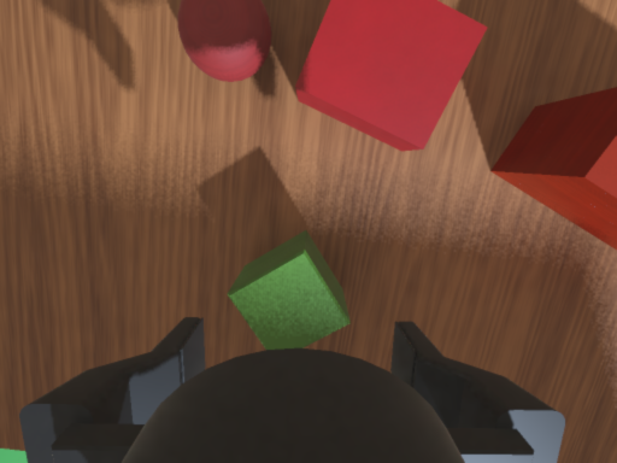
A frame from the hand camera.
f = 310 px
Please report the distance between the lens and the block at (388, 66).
138 millimetres
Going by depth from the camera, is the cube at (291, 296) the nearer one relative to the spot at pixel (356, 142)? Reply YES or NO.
YES
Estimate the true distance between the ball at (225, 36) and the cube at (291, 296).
119 millimetres
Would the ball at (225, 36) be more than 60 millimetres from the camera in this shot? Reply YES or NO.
YES
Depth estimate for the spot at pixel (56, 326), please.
209 millimetres
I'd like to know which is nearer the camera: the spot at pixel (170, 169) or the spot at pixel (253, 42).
The spot at pixel (253, 42)
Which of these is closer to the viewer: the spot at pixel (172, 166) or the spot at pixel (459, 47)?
The spot at pixel (459, 47)
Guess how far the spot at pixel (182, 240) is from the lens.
195 millimetres
